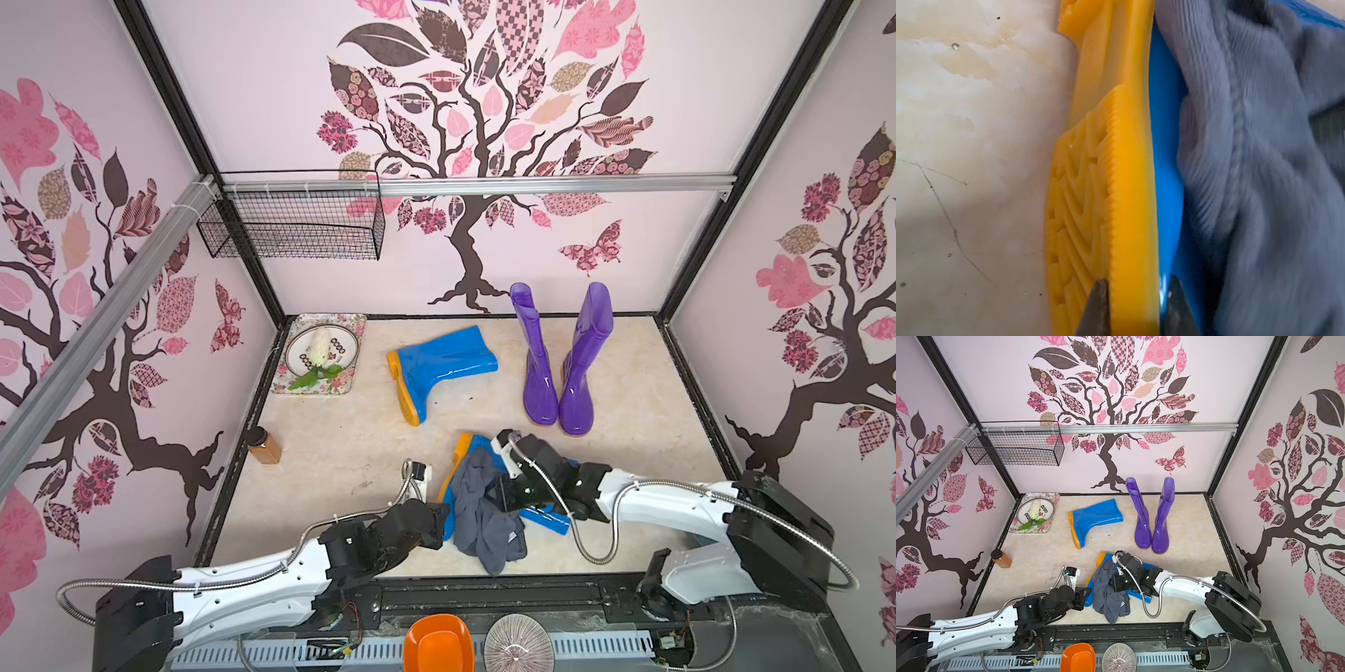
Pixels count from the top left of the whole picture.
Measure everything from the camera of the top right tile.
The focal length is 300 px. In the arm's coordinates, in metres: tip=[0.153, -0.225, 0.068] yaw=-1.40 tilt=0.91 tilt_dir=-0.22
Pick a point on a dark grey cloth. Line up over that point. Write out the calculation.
Dark grey cloth: pixel (1279, 174)
Spot straight below the gripper: (1130, 300)
Gap right in the picture ≈ 0.040 m
Gap up in the picture ≈ 0.036 m
Picture right, in the arm's axes = (cos(yaw), sin(yaw)) = (cos(-1.40), sin(-1.40)) = (0.170, -0.985)
Picture up, in the arm's axes = (-sin(yaw), cos(yaw)) = (0.985, 0.170)
Move = gap right × picture right + gap up × picture up = 0.040 × (0.170, -0.985) + 0.036 × (0.985, 0.170) = (0.042, -0.033) m
Target = tip + move = (0.153, -0.225) + (0.042, -0.033) = (0.195, -0.258) m
Distance to move = √(0.042² + (-0.033)²) = 0.053 m
Already lined up (within 0.02 m)? 0.053 ≥ 0.02, so no
